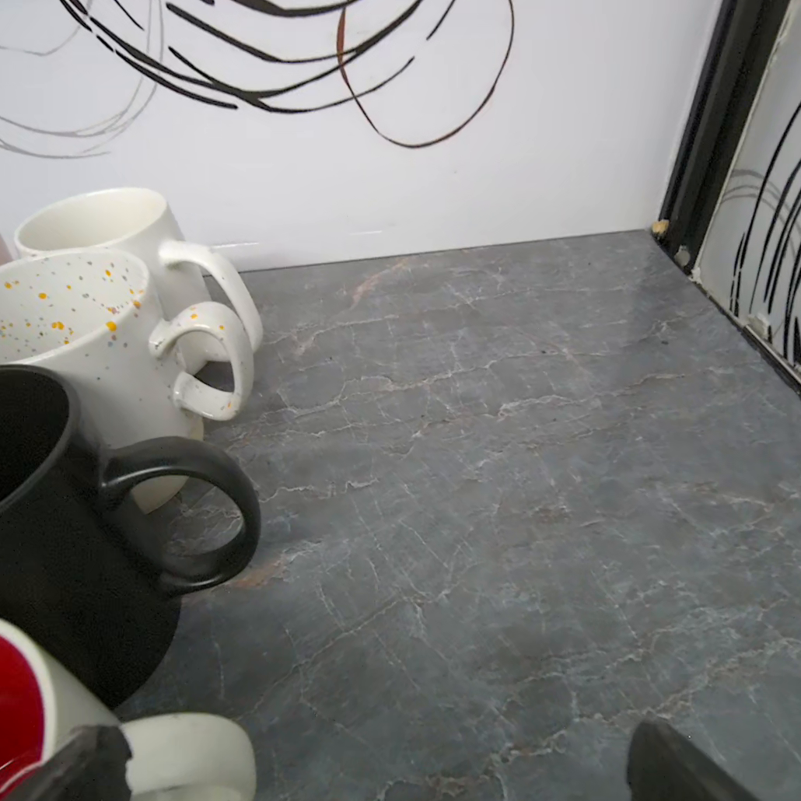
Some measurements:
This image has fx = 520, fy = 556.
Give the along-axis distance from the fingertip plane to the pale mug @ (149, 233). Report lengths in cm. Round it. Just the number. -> 23
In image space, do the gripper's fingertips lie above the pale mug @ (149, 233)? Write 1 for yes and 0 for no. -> 0
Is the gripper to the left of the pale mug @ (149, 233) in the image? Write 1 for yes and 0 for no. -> 0
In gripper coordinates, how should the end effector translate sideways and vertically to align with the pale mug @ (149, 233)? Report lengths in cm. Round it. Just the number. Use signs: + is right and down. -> (-11, -6)
